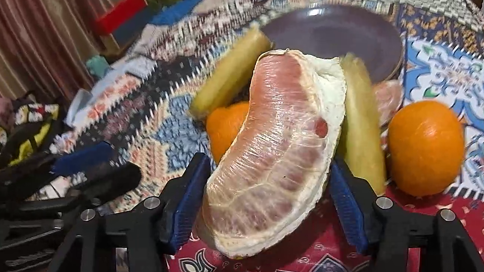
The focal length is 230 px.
For the pink pomelo segment @ (276, 149), is its width over 2cm?
Yes
Compute the depth of the pink pomelo segment @ (276, 149) in camera coordinates. A rough figure will do.
10cm
